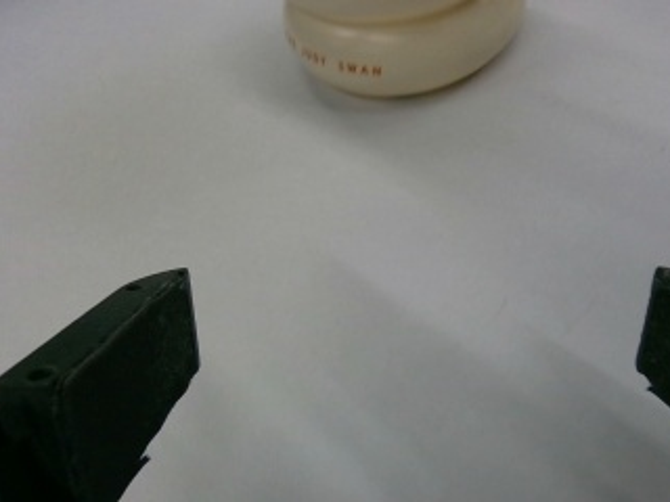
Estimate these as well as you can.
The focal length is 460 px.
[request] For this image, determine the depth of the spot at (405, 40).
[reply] The camera is separated from the spot at (405, 40) by 159 mm.
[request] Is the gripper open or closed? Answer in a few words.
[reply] Open, holding nothing
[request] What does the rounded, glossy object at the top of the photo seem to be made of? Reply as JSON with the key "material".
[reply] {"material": "ceramic or hard plastic"}
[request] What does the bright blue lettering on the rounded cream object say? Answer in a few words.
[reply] The lettering is reddish-brown, not blue; "JUST SWAN" is readable.
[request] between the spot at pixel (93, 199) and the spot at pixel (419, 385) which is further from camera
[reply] Ranking the spot at pixel (93, 199) and the spot at pixel (419, 385) by depth, the farther comes out as the spot at pixel (93, 199).
